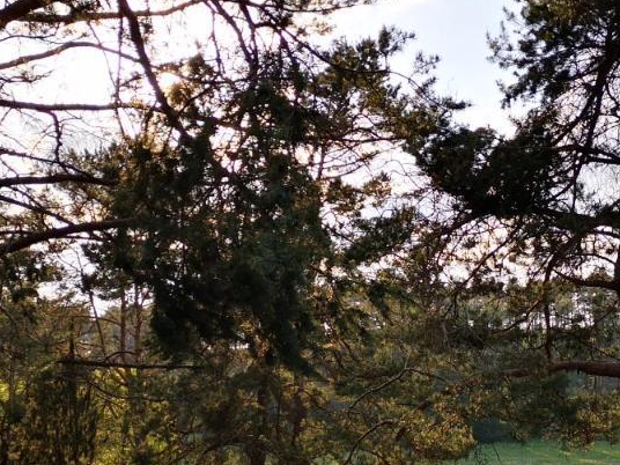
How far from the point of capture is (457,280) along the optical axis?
391 inches

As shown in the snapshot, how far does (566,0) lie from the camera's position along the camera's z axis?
9.20 meters

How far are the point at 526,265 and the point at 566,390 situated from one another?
1.79 meters

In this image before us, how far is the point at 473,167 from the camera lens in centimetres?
907

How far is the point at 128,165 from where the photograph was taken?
22.7 ft

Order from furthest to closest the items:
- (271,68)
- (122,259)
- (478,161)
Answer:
(478,161)
(271,68)
(122,259)

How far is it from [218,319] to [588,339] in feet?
21.6

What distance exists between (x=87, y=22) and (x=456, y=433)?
667 cm

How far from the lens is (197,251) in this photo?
5.36 metres

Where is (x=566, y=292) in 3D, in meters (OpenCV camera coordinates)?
(3.63, 0.84, 10.14)

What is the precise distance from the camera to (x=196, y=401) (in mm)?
10175

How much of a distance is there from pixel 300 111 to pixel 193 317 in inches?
85.5

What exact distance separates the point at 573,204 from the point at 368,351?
3301 millimetres

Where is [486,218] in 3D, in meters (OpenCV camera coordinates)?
(2.32, -0.17, 9.59)

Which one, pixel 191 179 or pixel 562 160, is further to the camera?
pixel 562 160

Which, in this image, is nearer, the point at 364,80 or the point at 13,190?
the point at 364,80

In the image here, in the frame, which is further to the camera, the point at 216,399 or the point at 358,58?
the point at 216,399

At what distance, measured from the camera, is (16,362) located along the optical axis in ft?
22.7

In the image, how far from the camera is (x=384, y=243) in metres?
7.25

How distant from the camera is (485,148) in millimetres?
8979

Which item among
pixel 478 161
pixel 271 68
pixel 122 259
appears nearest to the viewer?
pixel 122 259

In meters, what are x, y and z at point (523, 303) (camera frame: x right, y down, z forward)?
(2.99, 1.00, 10.04)

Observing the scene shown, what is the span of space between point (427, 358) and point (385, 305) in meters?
2.41
